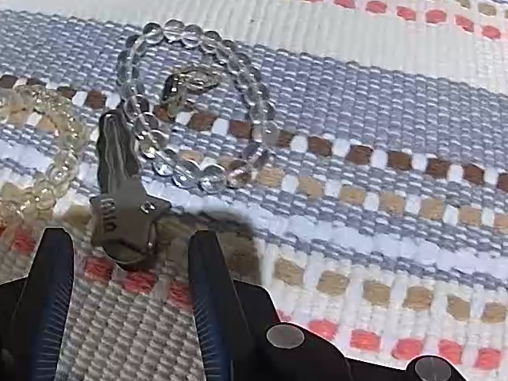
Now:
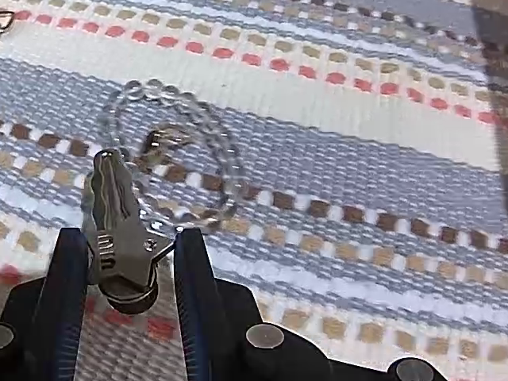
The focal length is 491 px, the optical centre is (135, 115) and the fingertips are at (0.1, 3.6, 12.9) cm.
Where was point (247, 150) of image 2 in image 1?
[279, 90]
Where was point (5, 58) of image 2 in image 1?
[20, 11]
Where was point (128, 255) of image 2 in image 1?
[129, 218]
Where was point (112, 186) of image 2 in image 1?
[116, 148]
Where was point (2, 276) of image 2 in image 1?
[15, 243]
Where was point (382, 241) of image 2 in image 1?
[433, 191]
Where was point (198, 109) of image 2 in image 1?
[224, 49]
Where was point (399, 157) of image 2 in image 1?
[449, 93]
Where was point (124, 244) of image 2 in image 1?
[125, 208]
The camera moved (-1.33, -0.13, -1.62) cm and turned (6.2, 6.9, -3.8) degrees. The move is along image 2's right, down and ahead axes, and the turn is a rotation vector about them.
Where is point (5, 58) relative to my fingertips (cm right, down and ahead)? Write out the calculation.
Same point in image 1: (20, 11)
Lens distortion: small
Without the rotation = (20, 11) rotated by (-6.2, -6.9, 3.8) degrees = (-36, 53)
Disparity in x = -36 - 5 = -41 px
Pixels from centre = -36 - 135 = -171 px
Depth = (focal length · move right - pixels from centre · move ahead) / disparity = (491 · (-1.33) - (-171) · (-1.62)) / (-41) = (-653.03 - 277.02) / (-41) = -930.05 / (-41) = 22.7 cm
Right of the camera ≈ -6.2 cm
Down from the camera ≈ -2.7 cm
Offset = (right, down, depth) - fingertips = (-6.2, -2.7, 22.7) - (0.1, 3.6, 12.9) = (-6.3, -6.3, 9.8) cm
Would the fingertips close on that exact spot? no
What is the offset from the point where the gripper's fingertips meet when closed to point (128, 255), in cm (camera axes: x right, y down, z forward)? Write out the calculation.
Same point in image 1: (129, 218)
Lens distortion: small
Without the rotation = (129, 218) rotated by (-6.2, -6.9, 3.8) degrees = (59, 274)
Disparity in x = 59 - 128 = -69 px
Pixels from centre = 59 - 135 = -76 px
Depth = (focal length · move right - pixels from centre · move ahead) / disparity = (491 · (-1.33) - (-76) · (-1.62)) / (-69) = (-653.03 - 123.12) / (-69) = -776.15 / (-69) = 11.2 cm
Right of the camera = (x - centre x) · depth / focal length = (128 - 135) · 11.2 / 491 = -0.2 cm
Down from the camera = (y - centre y) · depth / focal length = (255 - 115) · 11.2 / 491 = 3.2 cm
Offset = (right, down, depth) - fingertips = (-0.2, 3.2, 11.2) - (0.1, 3.6, 12.9) = (-0.3, -0.4, -1.7) cm
Would the fingertips close on that exact spot? yes
